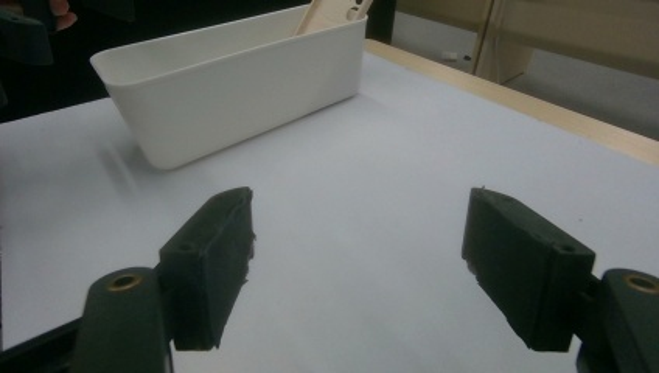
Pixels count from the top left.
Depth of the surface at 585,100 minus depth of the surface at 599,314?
~167.8 cm
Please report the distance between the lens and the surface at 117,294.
~6.1 cm
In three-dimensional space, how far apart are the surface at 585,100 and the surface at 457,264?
~200.7 cm
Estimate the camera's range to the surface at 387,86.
~45.2 cm
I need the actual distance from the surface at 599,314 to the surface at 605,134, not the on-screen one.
~42.6 cm
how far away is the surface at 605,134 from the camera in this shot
~38.2 cm
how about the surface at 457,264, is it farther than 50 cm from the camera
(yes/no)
no
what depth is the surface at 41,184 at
~31.5 cm
